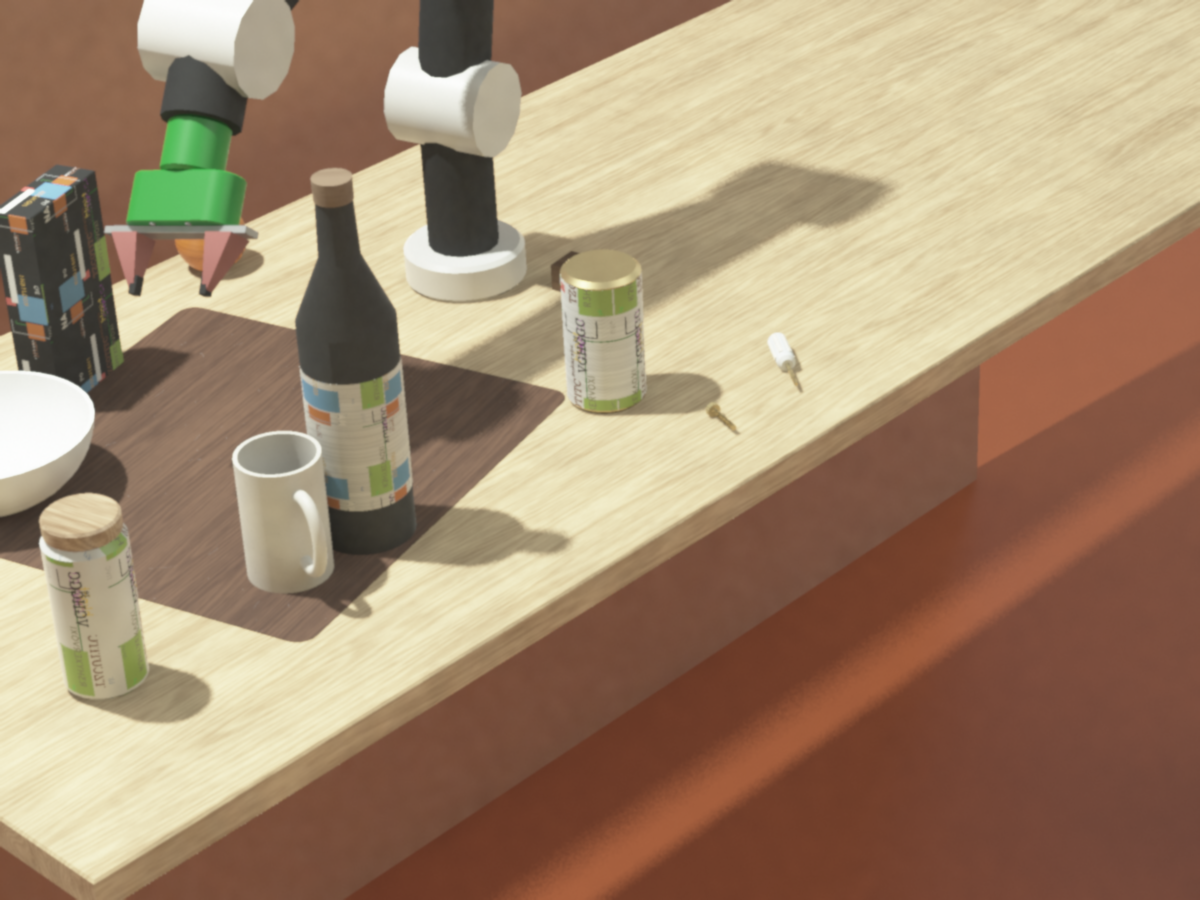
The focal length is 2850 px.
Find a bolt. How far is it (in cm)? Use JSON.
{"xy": [716, 412], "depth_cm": 232.8}
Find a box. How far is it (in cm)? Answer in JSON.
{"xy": [59, 279], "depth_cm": 234.7}
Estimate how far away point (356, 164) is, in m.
2.921
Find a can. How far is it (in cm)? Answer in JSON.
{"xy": [603, 331], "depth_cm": 230.5}
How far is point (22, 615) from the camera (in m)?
2.132
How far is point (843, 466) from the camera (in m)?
3.768
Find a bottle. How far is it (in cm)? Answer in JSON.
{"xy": [354, 382], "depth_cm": 210.3}
